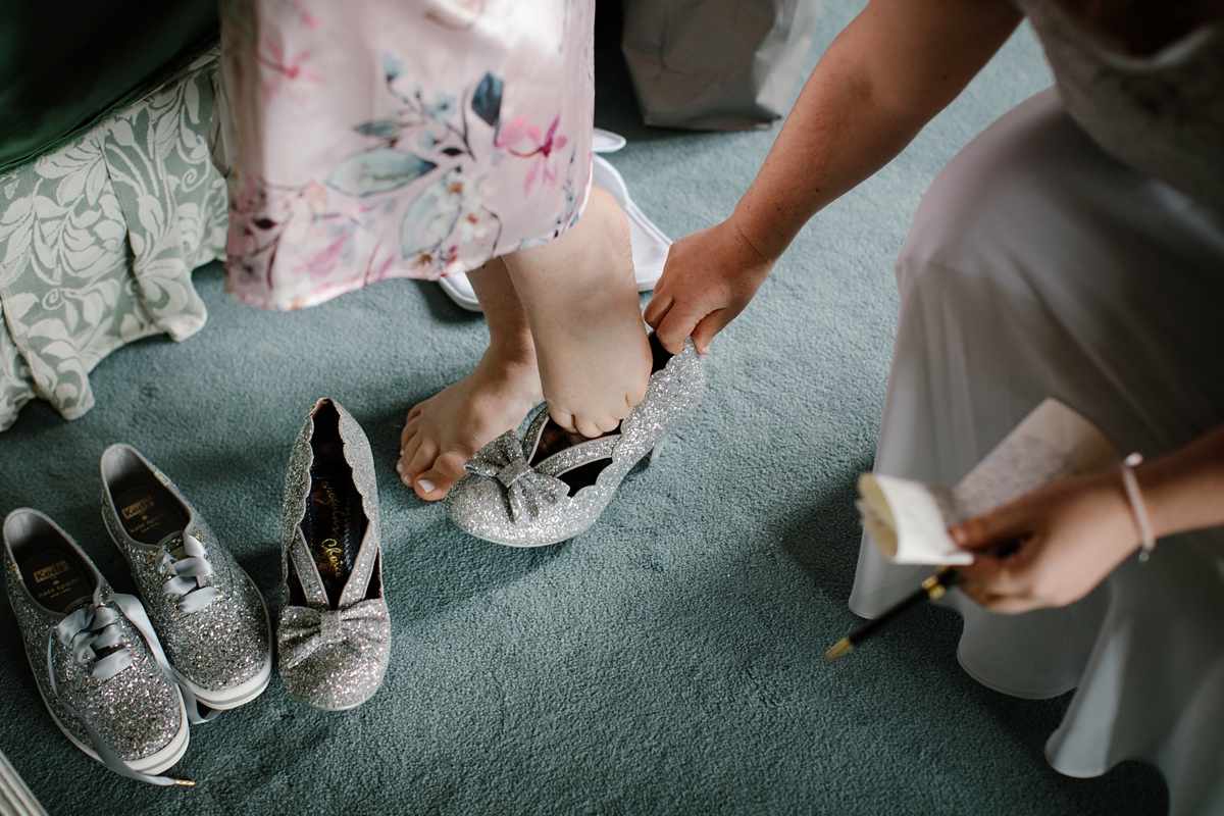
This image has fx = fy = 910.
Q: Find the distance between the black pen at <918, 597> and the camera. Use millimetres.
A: Somewhere near 515 millimetres.
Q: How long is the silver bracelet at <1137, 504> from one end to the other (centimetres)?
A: Roughly 5.6 centimetres.
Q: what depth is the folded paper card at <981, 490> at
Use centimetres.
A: That's 53.9 centimetres.
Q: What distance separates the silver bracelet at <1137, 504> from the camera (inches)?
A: About 19.1 inches.
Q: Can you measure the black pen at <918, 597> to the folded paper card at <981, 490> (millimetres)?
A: My estimate is 79 millimetres.
